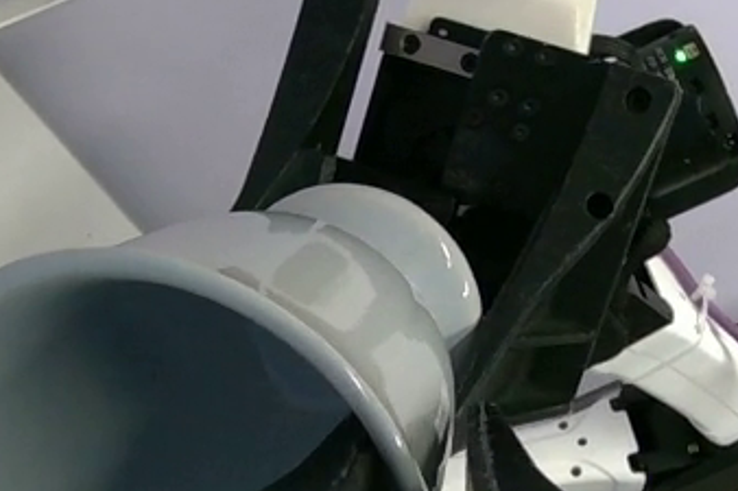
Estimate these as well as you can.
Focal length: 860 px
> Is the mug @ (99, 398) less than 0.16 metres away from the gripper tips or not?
Yes.
